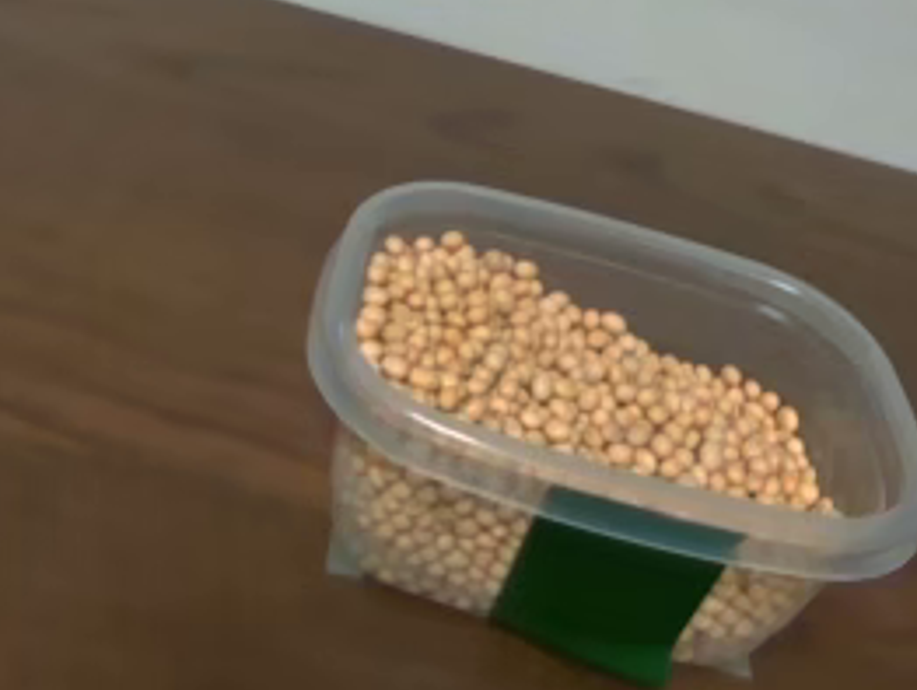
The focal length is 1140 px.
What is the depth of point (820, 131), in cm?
61.9
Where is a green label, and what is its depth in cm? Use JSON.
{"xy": [603, 593], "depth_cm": 27.8}
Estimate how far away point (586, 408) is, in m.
0.303
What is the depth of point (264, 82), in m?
0.533
